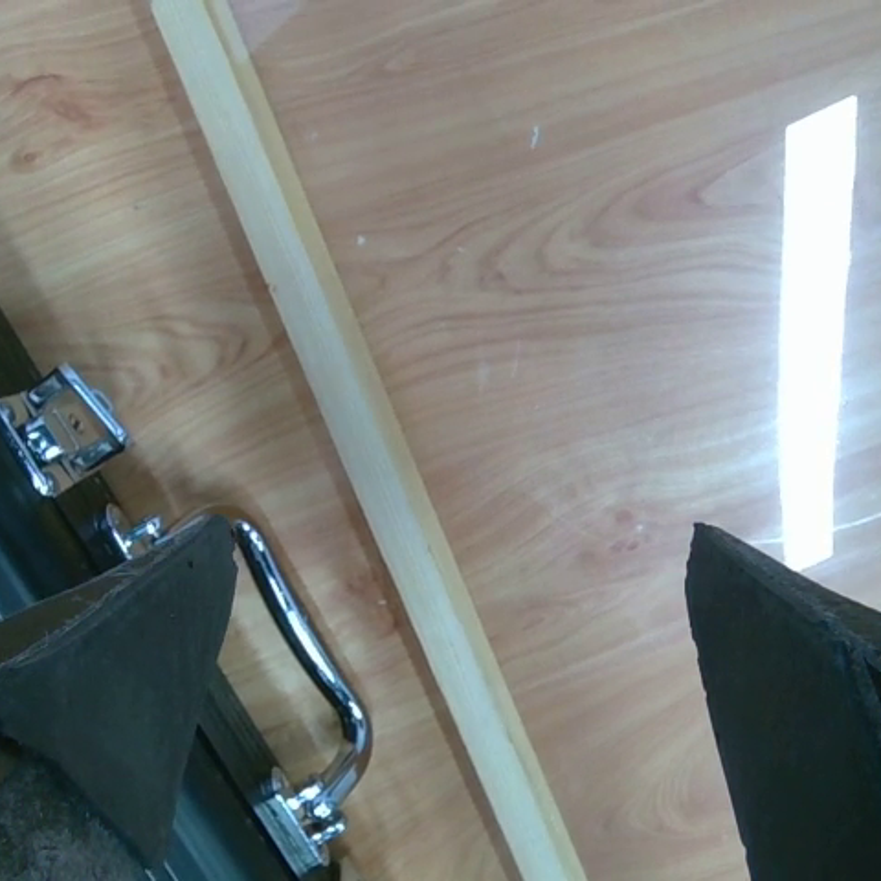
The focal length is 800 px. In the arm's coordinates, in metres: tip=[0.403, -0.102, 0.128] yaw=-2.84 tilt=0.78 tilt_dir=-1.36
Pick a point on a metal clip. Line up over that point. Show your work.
Metal clip: at (68, 435)
Going straight down, the gripper lands at: (426, 461)
Offset right in the image ≈ -0.097 m
Offset up in the image ≈ 0.012 m
Image right, in the arm's axes = (cos(yaw), sin(yaw)) = (cos(-2.84), sin(-2.84)) = (-0.955, -0.297)
Image up, in the arm's axes = (-sin(yaw), cos(yaw)) = (0.297, -0.955)
Move = offset right × image right + offset up × image up = -0.097 × (-0.955, -0.297) + 0.012 × (0.297, -0.955) = (0.096, 0.017) m
New position = tip + move = (0.403, -0.102) + (0.096, 0.017) = (0.499, -0.085) m
Length of the move = √(0.096² + 0.017²) = 0.097 m
Lined up before the move (within 0.02 m)? 0.097 ≥ 0.02, so no
